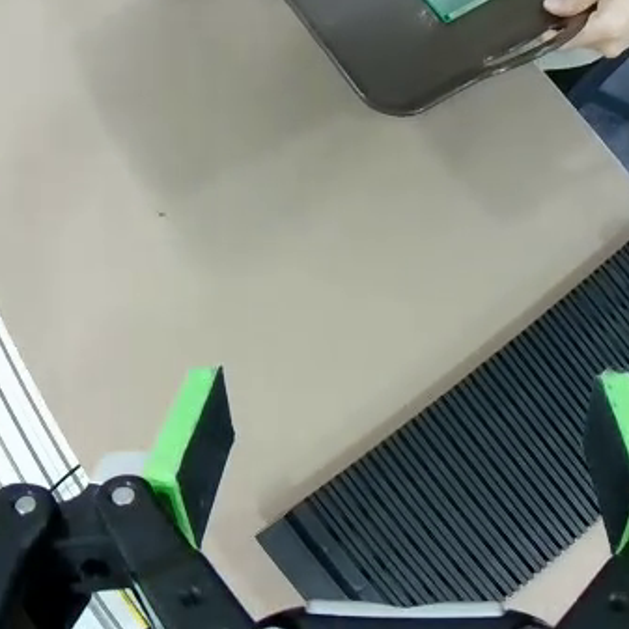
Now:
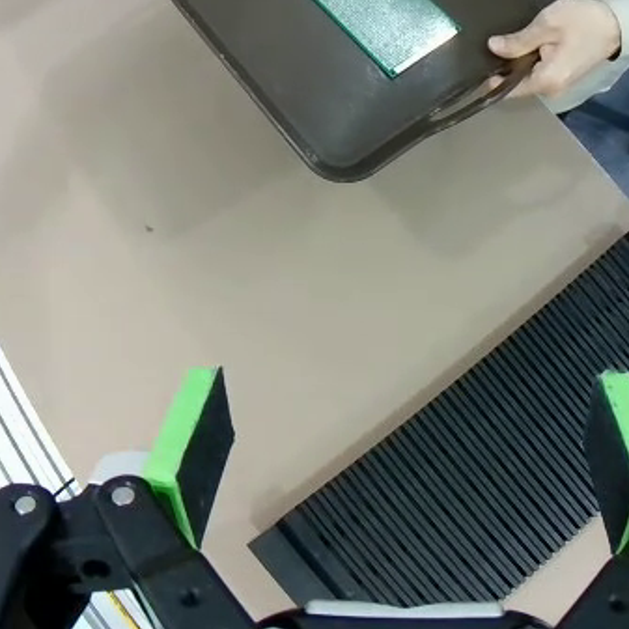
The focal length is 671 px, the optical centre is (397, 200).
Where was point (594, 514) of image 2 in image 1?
[599, 512]
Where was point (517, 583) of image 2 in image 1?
[525, 580]
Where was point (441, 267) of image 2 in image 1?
[456, 259]
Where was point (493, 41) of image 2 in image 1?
moved
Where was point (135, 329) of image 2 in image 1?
[145, 316]
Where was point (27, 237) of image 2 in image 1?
[36, 221]
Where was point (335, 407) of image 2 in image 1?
[346, 399]
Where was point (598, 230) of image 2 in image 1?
[613, 225]
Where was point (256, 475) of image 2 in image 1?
[265, 465]
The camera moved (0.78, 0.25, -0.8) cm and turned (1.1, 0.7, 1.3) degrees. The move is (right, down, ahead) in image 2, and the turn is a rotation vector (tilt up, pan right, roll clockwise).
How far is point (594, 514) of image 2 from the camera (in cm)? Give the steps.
Match in image 1: (599, 512)
Lens distortion: too large to triangulate
Depth by eye ≈ 54.4 cm
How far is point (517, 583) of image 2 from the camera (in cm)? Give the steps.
Match in image 1: (525, 580)
Lens distortion: too large to triangulate
Depth by eye ≈ 51.5 cm
